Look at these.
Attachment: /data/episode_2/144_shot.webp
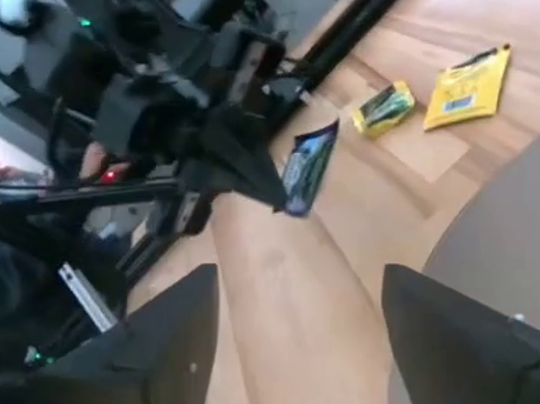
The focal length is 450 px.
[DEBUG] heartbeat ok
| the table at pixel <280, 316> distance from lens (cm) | 41 |
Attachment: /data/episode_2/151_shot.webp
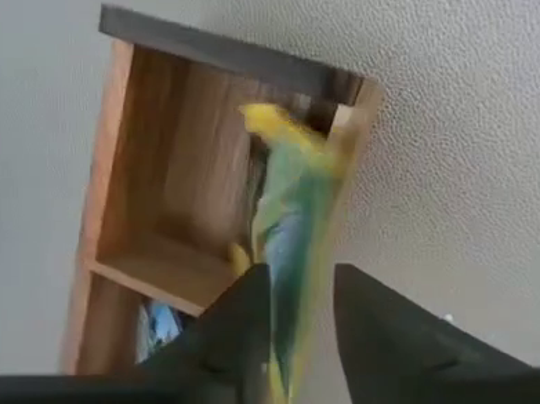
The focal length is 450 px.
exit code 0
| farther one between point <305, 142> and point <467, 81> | point <467, 81> |
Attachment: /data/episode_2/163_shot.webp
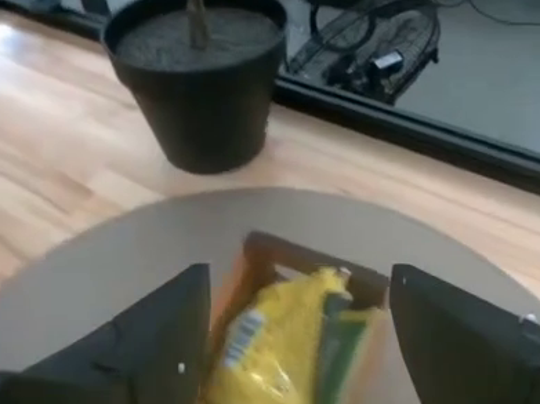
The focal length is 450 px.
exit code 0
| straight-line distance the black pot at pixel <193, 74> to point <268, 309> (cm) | 14 |
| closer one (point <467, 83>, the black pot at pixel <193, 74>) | black pot at pixel <193, 74> |
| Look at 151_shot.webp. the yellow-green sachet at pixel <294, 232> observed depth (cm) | 13 |
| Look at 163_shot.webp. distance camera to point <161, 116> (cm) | 29 |
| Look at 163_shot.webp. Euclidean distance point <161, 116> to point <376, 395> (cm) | 21 |
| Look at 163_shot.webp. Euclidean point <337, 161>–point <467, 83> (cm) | 171 |
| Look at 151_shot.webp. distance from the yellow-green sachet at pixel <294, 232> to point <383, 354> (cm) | 6 |
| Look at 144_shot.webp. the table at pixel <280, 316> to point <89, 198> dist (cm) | 37 |
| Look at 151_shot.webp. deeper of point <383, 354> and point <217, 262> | point <217, 262> |
